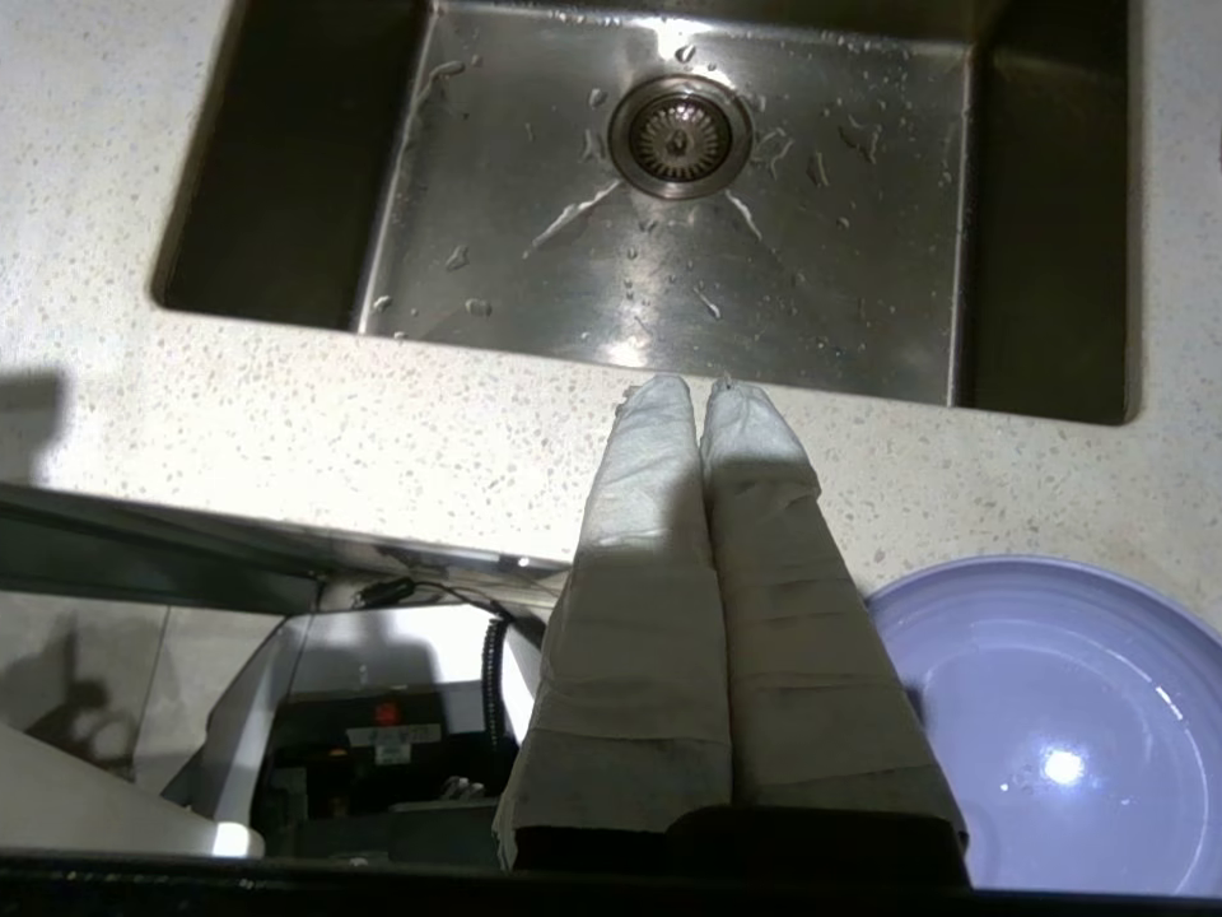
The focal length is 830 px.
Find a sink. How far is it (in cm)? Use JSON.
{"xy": [677, 191], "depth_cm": 68.9}
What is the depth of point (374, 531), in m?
0.40
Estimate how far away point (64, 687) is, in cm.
119.9
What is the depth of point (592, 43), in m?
0.72
